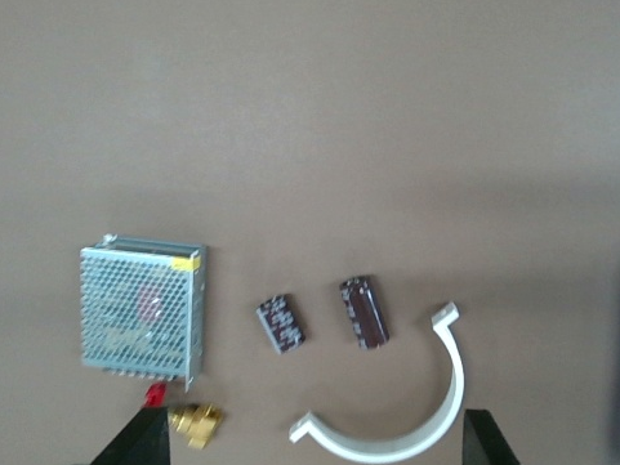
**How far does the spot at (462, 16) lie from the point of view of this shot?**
415 millimeters

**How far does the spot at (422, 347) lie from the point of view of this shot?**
463 millimeters

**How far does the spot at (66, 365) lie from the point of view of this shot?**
509 millimeters

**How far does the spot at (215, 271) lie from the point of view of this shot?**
476 millimeters

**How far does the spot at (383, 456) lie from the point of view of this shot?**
460 millimeters

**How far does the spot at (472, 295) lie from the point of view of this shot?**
449 millimeters

